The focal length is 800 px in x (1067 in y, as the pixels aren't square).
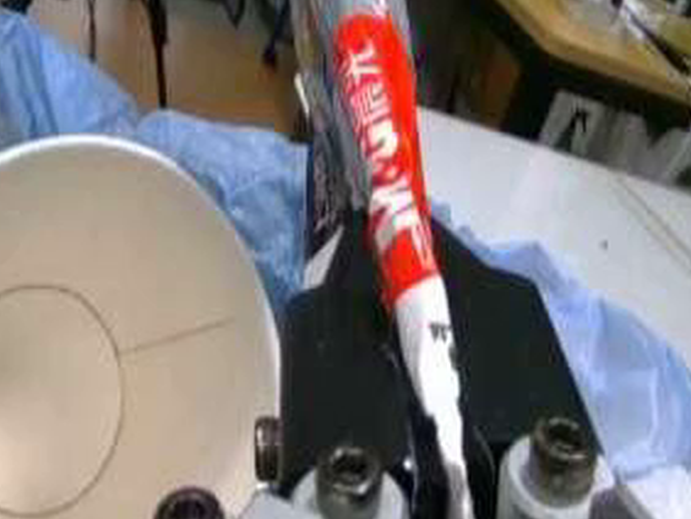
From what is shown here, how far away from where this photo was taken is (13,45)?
0.268 metres

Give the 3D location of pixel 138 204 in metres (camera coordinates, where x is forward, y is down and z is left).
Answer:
(0.181, -0.010, 0.048)

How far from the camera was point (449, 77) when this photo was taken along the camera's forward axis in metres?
2.272

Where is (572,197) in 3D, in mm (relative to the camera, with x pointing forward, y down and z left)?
(849, -49, -238)

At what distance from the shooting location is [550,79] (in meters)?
1.460

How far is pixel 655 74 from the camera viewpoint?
1.546 metres

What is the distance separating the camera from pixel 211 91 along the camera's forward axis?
2541 mm

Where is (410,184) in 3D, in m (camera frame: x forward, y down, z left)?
(0.112, -0.008, -0.009)

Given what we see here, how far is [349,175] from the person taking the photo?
12.4cm

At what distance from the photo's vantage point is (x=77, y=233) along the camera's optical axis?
0.593 ft

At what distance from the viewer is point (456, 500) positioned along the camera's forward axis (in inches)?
3.75

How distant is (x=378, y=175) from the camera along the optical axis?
113 mm
